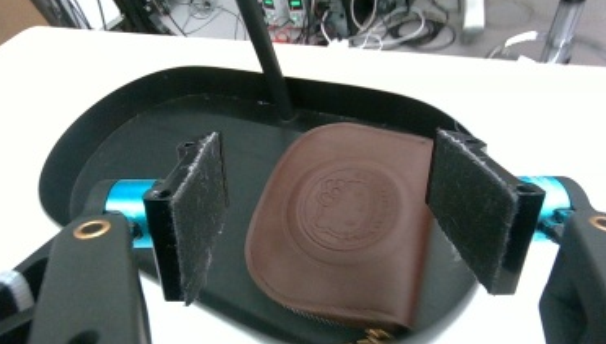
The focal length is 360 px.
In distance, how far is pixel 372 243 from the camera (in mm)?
155

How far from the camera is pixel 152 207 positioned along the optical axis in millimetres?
74

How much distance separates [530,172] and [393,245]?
9.9cm

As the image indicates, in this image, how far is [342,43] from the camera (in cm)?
142.3

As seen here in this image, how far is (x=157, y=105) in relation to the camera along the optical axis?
0.305m

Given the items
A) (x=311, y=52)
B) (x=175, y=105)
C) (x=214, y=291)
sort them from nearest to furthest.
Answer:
(x=214, y=291), (x=175, y=105), (x=311, y=52)

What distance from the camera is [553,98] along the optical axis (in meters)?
0.224

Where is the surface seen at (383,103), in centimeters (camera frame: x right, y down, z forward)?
(4.9, -4.2, 21.8)

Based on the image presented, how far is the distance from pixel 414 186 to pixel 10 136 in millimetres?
373

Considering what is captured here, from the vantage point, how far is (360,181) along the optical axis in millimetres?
176

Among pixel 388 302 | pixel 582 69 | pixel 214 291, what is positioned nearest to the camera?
pixel 388 302

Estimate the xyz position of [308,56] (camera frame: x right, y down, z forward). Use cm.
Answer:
(0.5, -10.6, 32.5)

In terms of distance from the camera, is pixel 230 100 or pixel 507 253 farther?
pixel 230 100

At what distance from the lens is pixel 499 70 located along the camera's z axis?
0.831 ft

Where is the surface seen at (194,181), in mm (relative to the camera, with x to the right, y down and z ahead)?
(-27, 2, 88)

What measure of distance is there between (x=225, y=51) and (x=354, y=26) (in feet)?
4.055

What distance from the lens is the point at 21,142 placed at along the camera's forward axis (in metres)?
0.320

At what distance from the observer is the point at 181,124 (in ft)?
0.936

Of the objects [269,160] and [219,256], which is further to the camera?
[269,160]

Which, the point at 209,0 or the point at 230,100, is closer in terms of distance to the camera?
the point at 230,100

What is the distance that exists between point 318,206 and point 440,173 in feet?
0.244

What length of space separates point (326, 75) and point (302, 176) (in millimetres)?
143

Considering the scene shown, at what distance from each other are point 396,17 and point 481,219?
1564mm
